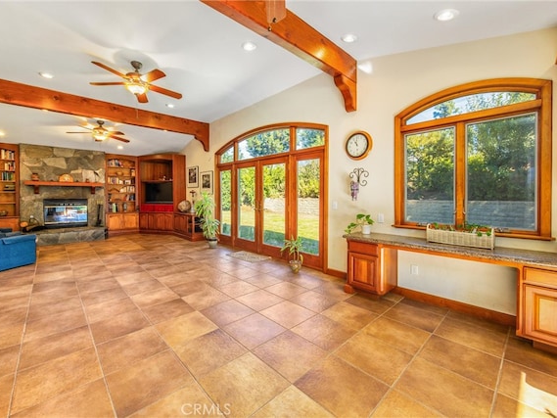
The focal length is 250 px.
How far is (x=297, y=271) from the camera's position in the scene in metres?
4.28

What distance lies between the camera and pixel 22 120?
218 inches

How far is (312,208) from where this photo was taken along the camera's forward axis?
4.57 metres

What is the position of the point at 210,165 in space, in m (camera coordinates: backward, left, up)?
(-7.02, 1.93, 1.22)

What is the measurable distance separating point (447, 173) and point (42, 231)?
913 cm

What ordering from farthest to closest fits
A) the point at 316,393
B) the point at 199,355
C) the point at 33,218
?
1. the point at 33,218
2. the point at 199,355
3. the point at 316,393

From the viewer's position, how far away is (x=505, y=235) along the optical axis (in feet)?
9.13

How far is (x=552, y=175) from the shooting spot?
2.55 meters

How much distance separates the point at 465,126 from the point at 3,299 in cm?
610

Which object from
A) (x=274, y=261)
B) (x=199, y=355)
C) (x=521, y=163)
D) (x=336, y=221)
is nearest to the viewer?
(x=199, y=355)

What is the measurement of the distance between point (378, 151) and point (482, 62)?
138 centimetres

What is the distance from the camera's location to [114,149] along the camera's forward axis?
7854 mm

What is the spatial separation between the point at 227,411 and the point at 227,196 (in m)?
5.37

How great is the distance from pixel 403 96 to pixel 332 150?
1210 mm

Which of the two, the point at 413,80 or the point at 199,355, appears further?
the point at 413,80

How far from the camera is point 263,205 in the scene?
18.1 ft

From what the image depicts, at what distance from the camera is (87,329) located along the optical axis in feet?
8.03

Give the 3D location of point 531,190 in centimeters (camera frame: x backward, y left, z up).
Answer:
(-270, -257, 19)

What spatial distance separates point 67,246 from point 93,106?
3.83m

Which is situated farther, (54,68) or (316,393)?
(54,68)

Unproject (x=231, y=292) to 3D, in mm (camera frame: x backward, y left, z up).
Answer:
(-3438, 658, -1143)

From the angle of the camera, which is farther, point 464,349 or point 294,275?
point 294,275

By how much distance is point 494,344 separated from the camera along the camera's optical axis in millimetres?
2391
